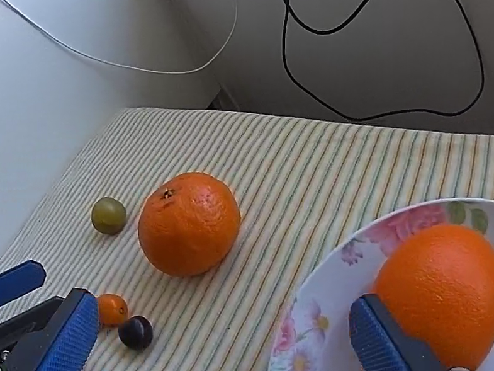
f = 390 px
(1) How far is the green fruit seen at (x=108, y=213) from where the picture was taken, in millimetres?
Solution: 334
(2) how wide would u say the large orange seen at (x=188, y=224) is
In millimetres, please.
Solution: 71
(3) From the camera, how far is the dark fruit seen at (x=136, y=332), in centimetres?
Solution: 24.6
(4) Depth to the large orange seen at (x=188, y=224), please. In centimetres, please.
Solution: 23.9
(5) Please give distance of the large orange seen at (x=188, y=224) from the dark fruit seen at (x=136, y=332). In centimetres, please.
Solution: 8.3
